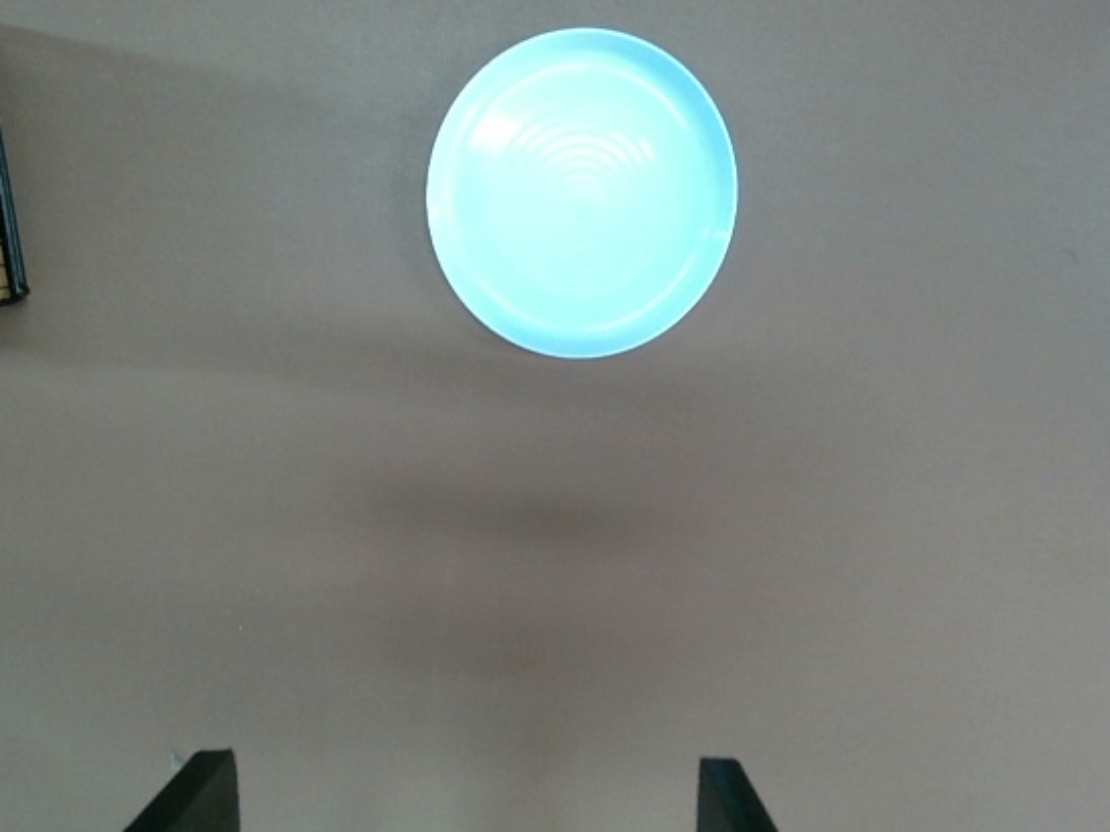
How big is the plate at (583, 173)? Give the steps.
Actual size ~ 18.8 cm
Edge pixels: (467, 307), (695, 79)
Apparent size = sqrt((695 - 467)**2 + (307 - 79)**2) = 322 px
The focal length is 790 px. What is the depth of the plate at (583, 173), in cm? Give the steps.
Depth = focal length * actual size / apparent size = 790 * 18.8 / 322 = 46.1 cm
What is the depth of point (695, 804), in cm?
64.3
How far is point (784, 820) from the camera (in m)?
0.652
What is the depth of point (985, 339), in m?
0.518
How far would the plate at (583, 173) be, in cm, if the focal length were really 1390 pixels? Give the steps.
Depth = focal length * actual size / apparent size = 1390 * 18.8 / 322 = 81.2 cm
